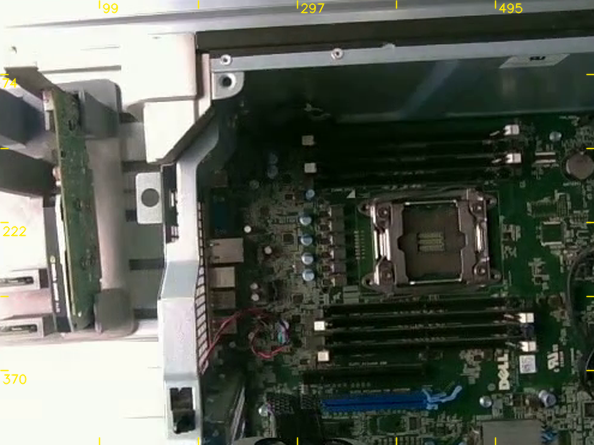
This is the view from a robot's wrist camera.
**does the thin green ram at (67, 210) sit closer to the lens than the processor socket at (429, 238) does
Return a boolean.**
true

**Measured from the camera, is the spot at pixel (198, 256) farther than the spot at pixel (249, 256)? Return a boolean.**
false

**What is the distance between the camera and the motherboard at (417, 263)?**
The camera is 14.0 in from the motherboard at (417, 263).

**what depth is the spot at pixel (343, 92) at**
11.4 in.

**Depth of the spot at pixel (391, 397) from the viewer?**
13.8 in or so.

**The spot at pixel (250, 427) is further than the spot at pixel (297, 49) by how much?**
by 5.4 in

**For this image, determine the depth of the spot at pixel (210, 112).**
8.7 in.

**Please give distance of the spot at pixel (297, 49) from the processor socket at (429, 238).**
I get 7.7 in.

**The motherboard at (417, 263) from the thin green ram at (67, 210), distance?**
Best guess: 9.7 in.

